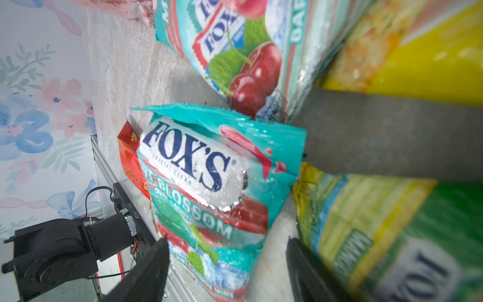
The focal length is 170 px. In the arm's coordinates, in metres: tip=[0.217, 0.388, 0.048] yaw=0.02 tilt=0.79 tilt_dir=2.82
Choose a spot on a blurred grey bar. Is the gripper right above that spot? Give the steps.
Blurred grey bar: at (392, 136)
Where the gripper would land: (227, 247)
Offset right in the image ≈ 0.058 m
Offset up in the image ≈ 0.061 m
Image right, in the arm's axes = (cos(yaw), sin(yaw)) = (cos(0.02), sin(0.02)) = (1.000, 0.020)
Image up, in the arm's axes = (-sin(yaw), cos(yaw)) = (-0.020, 1.000)
Move = offset right × image right + offset up × image up = 0.058 × (1.000, 0.020) + 0.061 × (-0.020, 1.000) = (0.057, 0.062) m
Target = tip + move = (0.217, 0.388) + (0.057, 0.062) = (0.274, 0.450) m
Length of the move = √(0.057² + 0.062²) = 0.084 m
Lined up (within 0.02 m)? 0.084 ≥ 0.02, so no
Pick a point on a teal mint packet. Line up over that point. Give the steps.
Teal mint packet: at (204, 169)
Where the gripper would land: (227, 247)
Offset right in the image ≈ -0.012 m
Offset up in the image ≈ 0.041 m
Image right, in the arm's axes = (cos(yaw), sin(yaw)) = (cos(0.02), sin(0.02)) = (1.000, 0.020)
Image up, in the arm's axes = (-sin(yaw), cos(yaw)) = (-0.020, 1.000)
Move = offset right × image right + offset up × image up = -0.012 × (1.000, 0.020) + 0.041 × (-0.020, 1.000) = (-0.013, 0.041) m
Target = tip + move = (0.217, 0.388) + (-0.013, 0.041) = (0.204, 0.429) m
Length of the move = √((-0.013)² + 0.041²) = 0.043 m
Lined up already (within 0.02 m)? 0.043 ≥ 0.02, so no
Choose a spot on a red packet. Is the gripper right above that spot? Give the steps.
Red packet: at (129, 159)
Where the gripper would land: (227, 247)
Offset right in the image ≈ -0.188 m
Offset up in the image ≈ 0.010 m
Image right, in the arm's axes = (cos(yaw), sin(yaw)) = (cos(0.02), sin(0.02)) = (1.000, 0.020)
Image up, in the arm's axes = (-sin(yaw), cos(yaw)) = (-0.020, 1.000)
Move = offset right × image right + offset up × image up = -0.188 × (1.000, 0.020) + 0.010 × (-0.020, 1.000) = (-0.188, 0.006) m
Target = tip + move = (0.217, 0.388) + (-0.188, 0.006) = (0.029, 0.394) m
Length of the move = √((-0.188)² + 0.006²) = 0.188 m
Lined up (within 0.02 m)? 0.188 ≥ 0.02, so no
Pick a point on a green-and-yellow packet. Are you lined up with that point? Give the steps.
Green-and-yellow packet: at (379, 230)
Where the gripper would land: (227, 247)
Offset right in the image ≈ 0.059 m
Offset up in the image ≈ 0.037 m
Image right, in the arm's axes = (cos(yaw), sin(yaw)) = (cos(0.02), sin(0.02)) = (1.000, 0.020)
Image up, in the arm's axes = (-sin(yaw), cos(yaw)) = (-0.020, 1.000)
Move = offset right × image right + offset up × image up = 0.059 × (1.000, 0.020) + 0.037 × (-0.020, 1.000) = (0.058, 0.038) m
Target = tip + move = (0.217, 0.388) + (0.058, 0.038) = (0.275, 0.426) m
Length of the move = √(0.058² + 0.038²) = 0.069 m
Lined up (within 0.02 m)? 0.069 ≥ 0.02, so no
